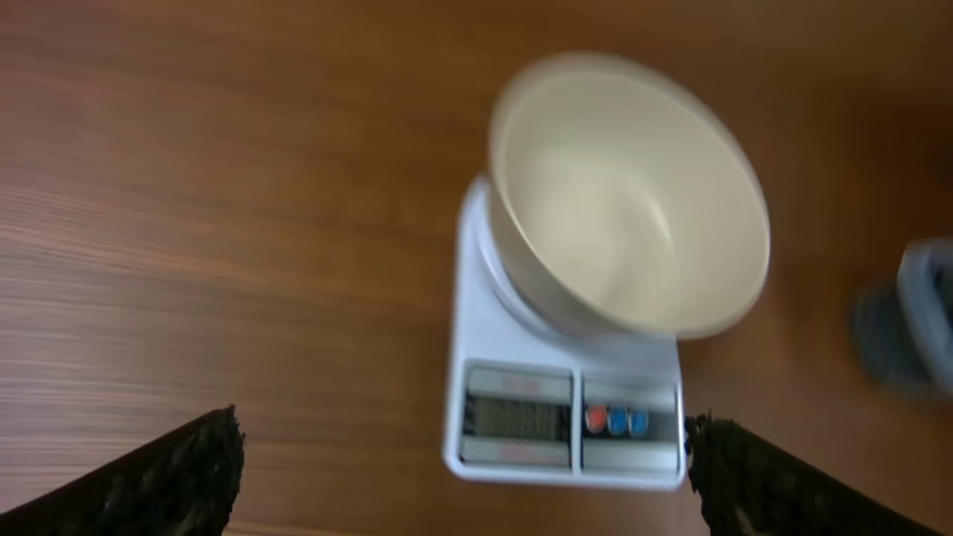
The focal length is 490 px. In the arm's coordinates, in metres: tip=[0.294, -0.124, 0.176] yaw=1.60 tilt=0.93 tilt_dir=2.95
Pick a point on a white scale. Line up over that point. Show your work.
White scale: at (563, 402)
Where the gripper would land: (378, 474)
Error right in the image ≈ 0.103 m
Error up in the image ≈ 0.040 m
Image right, in the arm's axes = (cos(yaw), sin(yaw)) = (cos(1.60), sin(1.60)) = (-0.029, 1.000)
Image up, in the arm's axes = (-sin(yaw), cos(yaw)) = (-1.000, -0.029)
Move = error right × image right + error up × image up = 0.103 × (-0.029, 1.000) + 0.040 × (-1.000, -0.029) = (-0.043, 0.102) m
Target = tip + move = (0.294, -0.124) + (-0.043, 0.102) = (0.251, -0.022) m
Length of the move = √((-0.043)² + 0.102²) = 0.111 m
Lined up to begin with (within 0.02 m)? 0.111 ≥ 0.02, so no
